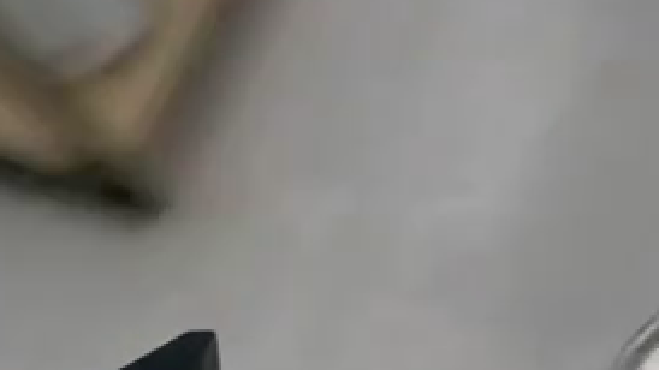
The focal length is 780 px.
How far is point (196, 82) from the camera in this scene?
38.6 centimetres

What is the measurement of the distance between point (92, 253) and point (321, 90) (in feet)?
0.415

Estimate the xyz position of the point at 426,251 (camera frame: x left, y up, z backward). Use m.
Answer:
(-0.040, -0.027, -0.317)

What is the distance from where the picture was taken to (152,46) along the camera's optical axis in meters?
0.340

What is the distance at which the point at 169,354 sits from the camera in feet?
0.320

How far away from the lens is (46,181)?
37.5 centimetres

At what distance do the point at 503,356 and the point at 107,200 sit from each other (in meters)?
0.191

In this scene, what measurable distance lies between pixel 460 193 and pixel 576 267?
0.187ft

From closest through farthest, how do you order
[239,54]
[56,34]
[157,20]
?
1. [56,34]
2. [157,20]
3. [239,54]

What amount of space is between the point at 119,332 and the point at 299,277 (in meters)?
0.080

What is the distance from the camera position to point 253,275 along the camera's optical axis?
0.329 meters

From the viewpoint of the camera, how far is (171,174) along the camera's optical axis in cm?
36.3

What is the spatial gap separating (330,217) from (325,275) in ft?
0.086

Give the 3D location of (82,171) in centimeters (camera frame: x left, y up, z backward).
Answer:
(11.5, 0.6, -37.4)

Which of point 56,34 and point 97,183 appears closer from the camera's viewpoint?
point 56,34

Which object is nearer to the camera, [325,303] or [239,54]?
[325,303]

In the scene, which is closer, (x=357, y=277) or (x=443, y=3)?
(x=357, y=277)

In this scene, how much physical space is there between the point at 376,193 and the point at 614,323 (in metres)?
0.111

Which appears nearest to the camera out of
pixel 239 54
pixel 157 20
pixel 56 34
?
pixel 56 34

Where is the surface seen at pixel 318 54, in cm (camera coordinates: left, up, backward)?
(0.5, 6.2, -37.8)

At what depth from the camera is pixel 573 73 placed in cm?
34.1

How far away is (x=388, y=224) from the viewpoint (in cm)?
32.7

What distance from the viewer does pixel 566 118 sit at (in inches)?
13.03
